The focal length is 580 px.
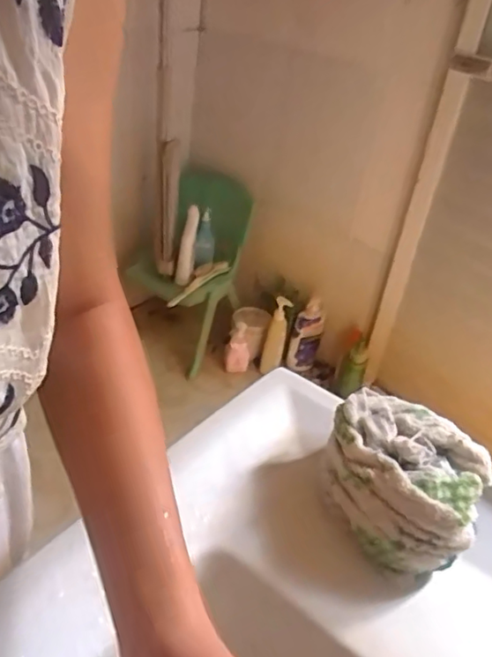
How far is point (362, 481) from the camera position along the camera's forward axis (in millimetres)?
421

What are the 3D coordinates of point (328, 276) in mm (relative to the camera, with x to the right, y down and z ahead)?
(238, -153, 1689)

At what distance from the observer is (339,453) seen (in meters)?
0.458

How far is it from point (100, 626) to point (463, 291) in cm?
131.4

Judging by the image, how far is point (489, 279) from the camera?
1419 millimetres

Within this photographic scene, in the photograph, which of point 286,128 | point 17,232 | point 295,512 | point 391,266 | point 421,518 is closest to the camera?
point 17,232

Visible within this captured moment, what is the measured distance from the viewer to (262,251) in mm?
1829

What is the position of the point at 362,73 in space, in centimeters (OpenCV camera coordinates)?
(29.7, -64.8, 144.4)

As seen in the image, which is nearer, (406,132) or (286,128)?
(406,132)

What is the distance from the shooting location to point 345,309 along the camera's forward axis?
65.67 inches

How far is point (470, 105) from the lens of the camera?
4.429 feet

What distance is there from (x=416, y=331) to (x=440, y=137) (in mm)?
536

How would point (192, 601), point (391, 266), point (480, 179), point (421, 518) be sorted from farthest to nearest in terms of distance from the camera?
point (391, 266) → point (480, 179) → point (421, 518) → point (192, 601)

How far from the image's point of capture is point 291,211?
172.8cm

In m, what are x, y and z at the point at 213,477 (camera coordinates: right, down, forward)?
(-0.026, 0.118, 0.473)

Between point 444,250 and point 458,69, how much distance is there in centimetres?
44.5

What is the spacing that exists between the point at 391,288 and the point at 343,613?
1203 millimetres

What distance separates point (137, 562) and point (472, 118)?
1.359 meters

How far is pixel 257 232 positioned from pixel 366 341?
0.486m

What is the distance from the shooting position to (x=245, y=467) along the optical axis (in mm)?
486

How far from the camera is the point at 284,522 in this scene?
0.460 m

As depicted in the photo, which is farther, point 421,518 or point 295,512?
point 295,512

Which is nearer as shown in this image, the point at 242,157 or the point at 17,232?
the point at 17,232
